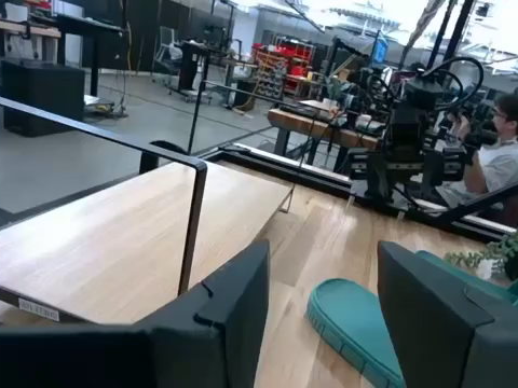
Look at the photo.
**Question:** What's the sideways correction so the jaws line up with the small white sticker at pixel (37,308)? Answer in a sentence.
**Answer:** The horizontal offset in the image from the tool tip to the small white sticker at pixel (37,308) is 21.0cm to the left.

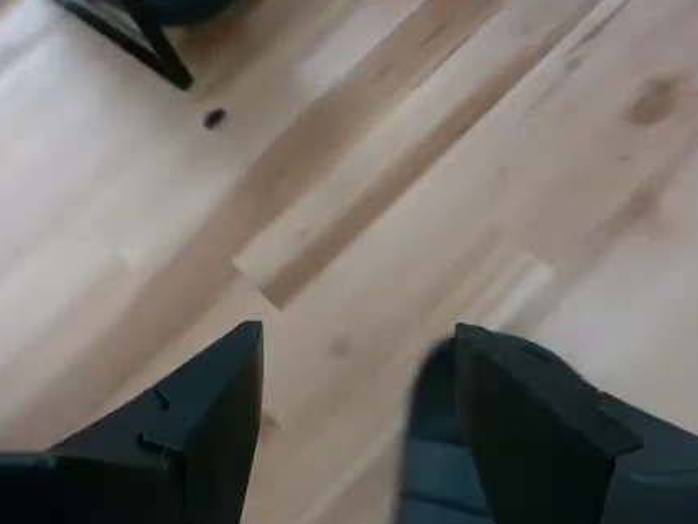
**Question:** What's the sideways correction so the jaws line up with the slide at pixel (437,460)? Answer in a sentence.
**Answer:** The horizontal offset in the image from the tool tip to the slide at pixel (437,460) is 4.4cm to the right.

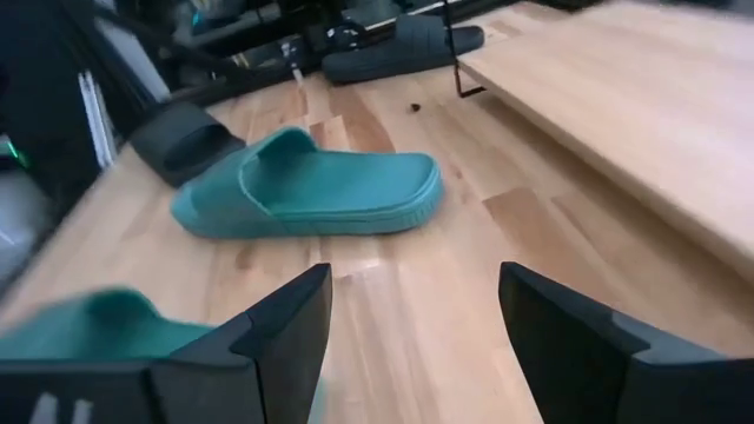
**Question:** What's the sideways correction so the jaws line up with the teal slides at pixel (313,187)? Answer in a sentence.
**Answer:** The horizontal offset in the image from the tool tip to the teal slides at pixel (313,187) is 7.3cm to the left.

